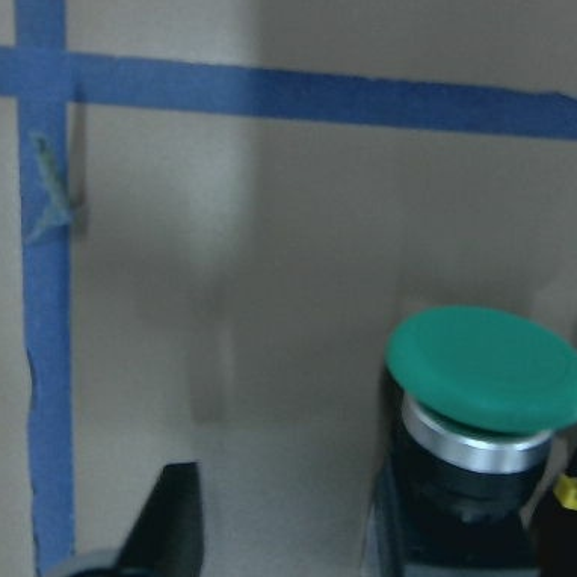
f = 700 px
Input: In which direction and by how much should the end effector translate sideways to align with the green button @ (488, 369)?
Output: Right 1.6 centimeters.
